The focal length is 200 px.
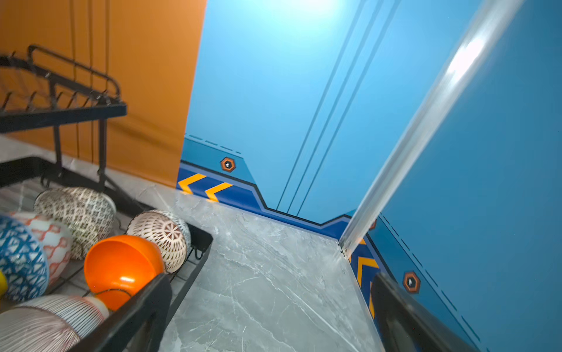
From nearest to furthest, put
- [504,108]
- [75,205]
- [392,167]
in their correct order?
[75,205], [504,108], [392,167]

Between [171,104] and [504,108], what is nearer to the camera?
[504,108]

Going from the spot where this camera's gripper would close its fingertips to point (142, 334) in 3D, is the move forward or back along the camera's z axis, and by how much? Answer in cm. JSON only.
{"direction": "back", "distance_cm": 1.8}

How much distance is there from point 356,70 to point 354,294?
20.83 inches

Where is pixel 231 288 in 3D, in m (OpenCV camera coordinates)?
(-0.087, 0.219, 0.399)

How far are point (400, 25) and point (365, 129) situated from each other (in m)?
0.232

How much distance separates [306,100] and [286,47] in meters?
0.126

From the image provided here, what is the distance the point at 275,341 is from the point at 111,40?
692mm

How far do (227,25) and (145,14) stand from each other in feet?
0.595

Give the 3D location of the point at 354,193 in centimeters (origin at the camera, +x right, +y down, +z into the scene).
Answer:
(25.6, 6.4, 63.2)

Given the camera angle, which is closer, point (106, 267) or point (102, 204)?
point (106, 267)

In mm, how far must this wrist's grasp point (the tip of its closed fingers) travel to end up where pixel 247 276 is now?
381

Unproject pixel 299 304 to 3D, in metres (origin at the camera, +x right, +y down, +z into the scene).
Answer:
(0.054, 0.267, 0.424)

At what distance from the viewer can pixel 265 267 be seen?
0.472 meters

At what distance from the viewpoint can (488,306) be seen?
0.319m

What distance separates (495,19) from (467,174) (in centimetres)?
31.9

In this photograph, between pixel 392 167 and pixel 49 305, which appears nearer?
pixel 49 305

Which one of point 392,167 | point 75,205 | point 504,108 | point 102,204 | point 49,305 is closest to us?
point 49,305

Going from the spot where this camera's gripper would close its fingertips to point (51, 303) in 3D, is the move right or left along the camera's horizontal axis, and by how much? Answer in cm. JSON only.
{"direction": "left", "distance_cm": 23.3}

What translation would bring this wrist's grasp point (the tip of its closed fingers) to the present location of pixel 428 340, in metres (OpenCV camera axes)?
(0.050, 0.001, -0.031)

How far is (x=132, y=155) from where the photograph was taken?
572 millimetres

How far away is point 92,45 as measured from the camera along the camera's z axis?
461 mm

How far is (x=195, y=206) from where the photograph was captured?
56.0 cm

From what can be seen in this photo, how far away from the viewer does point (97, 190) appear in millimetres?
408

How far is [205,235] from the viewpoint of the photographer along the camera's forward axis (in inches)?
15.83

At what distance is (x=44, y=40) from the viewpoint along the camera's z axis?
1.495ft

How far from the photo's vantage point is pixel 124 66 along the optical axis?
1.576 feet
